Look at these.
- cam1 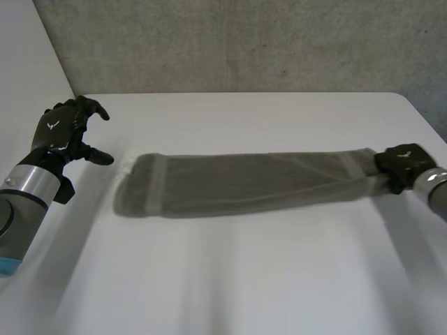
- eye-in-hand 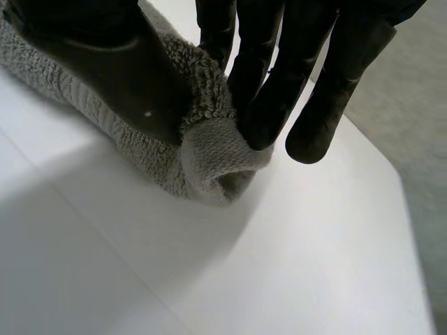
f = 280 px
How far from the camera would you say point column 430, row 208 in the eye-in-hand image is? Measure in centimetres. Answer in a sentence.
The camera is 56 centimetres from point column 430, row 208 in the eye-in-hand image.
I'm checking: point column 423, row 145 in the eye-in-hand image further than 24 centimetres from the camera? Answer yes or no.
Yes
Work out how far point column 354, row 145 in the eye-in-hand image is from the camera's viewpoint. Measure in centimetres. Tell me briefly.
About 49 centimetres from the camera.
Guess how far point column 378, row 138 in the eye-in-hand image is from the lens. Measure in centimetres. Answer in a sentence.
Point column 378, row 138 in the eye-in-hand image sits about 55 centimetres away.
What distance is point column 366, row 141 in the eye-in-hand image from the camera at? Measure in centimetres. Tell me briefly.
53 centimetres from the camera.
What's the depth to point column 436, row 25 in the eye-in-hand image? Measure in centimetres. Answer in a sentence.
Point column 436, row 25 in the eye-in-hand image sits about 45 centimetres away.
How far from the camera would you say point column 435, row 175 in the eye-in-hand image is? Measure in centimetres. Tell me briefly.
Maybe 53 centimetres.
